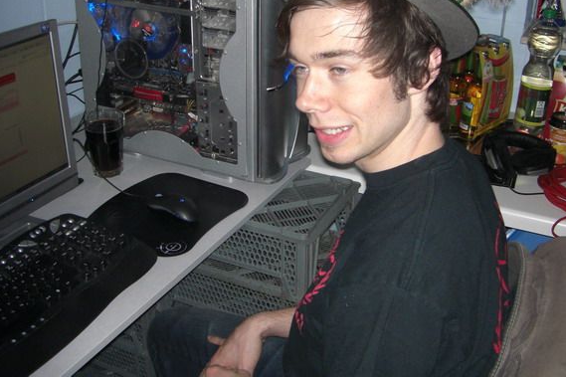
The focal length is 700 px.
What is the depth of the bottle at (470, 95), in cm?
179.4
